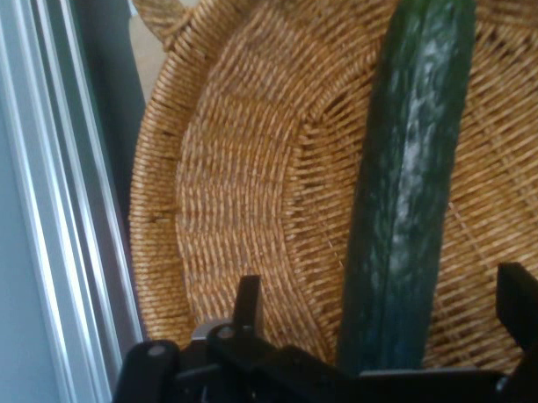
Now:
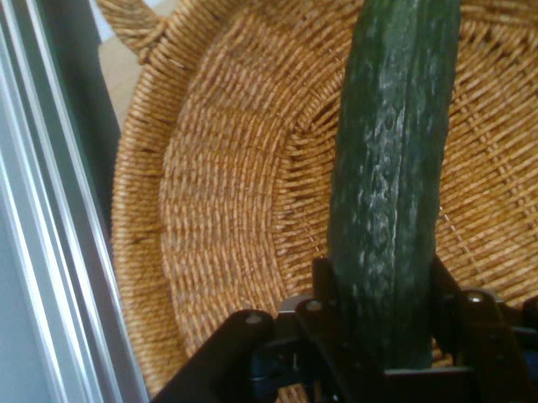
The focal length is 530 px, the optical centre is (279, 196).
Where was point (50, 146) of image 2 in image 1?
[68, 117]
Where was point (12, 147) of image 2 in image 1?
[31, 116]
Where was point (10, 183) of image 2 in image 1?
[26, 151]
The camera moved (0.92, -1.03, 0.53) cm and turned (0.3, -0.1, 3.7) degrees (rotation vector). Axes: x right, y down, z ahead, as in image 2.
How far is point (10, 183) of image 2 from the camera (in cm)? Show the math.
Match in image 1: (26, 151)
Lens distortion: small
Corrected for the turn = (26, 151) rotated by (-0.3, 0.1, -3.7) degrees = (25, 170)
Shift in x = 25 - 10 = 15 px
Pixels from centre = 25 - 279 = -254 px
Depth = (focal length * move right - pixels from centre * move ahead) / shift = (530 * 0.92 - (-254) * 0.53) / 15 = (487.6 - (-134.62)) / 15 = 622.22 / 15 = 41.5 cm
